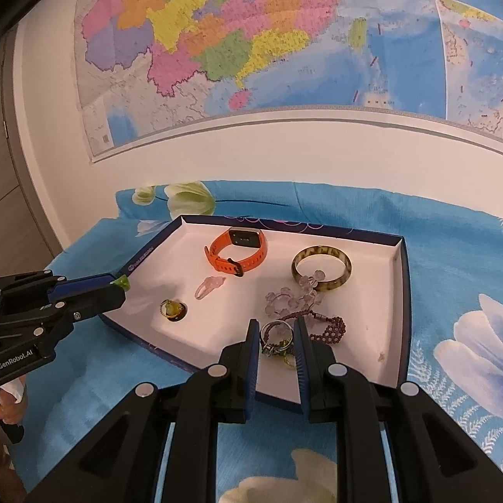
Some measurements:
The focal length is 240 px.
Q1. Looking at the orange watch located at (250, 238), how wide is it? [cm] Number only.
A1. 6.7

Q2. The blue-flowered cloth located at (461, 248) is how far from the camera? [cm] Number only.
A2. 24.3

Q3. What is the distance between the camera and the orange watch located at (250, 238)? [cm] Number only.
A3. 27.8

